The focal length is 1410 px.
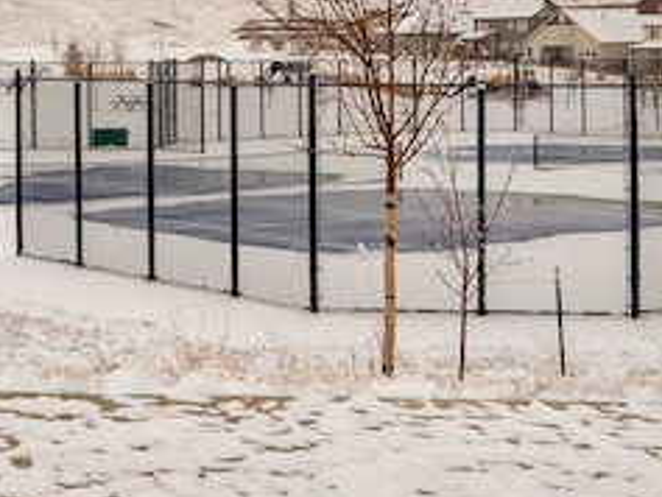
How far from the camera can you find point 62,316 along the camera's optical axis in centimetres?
1700

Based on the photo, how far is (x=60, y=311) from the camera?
17.6 meters

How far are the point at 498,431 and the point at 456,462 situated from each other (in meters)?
0.62

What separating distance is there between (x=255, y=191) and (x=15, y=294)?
16.3 metres

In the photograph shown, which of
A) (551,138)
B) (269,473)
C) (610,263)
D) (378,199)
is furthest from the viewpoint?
(551,138)

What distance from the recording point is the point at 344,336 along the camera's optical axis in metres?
16.1

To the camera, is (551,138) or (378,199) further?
(551,138)

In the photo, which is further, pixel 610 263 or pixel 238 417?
pixel 610 263

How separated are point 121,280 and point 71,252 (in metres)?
2.69

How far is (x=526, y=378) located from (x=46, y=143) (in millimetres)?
48833

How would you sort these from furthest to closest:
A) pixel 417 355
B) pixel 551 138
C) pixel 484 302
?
pixel 551 138 > pixel 484 302 > pixel 417 355

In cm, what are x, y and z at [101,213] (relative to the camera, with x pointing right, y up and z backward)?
(-470, 74, -2930)

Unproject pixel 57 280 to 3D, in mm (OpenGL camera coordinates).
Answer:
(-3942, -445, -20684)

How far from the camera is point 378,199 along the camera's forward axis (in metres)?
33.3

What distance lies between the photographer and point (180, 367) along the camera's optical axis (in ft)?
33.8

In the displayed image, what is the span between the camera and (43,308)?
58.5 ft

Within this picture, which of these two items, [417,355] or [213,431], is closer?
[213,431]

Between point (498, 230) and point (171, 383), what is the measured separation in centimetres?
1861

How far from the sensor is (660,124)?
189 feet

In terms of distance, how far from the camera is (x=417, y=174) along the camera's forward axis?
1579 inches

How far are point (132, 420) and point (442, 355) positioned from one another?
7.48 metres

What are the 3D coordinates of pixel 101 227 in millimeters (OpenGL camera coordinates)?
(-4184, 401, -26101)

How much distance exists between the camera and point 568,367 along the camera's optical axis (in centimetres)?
1327
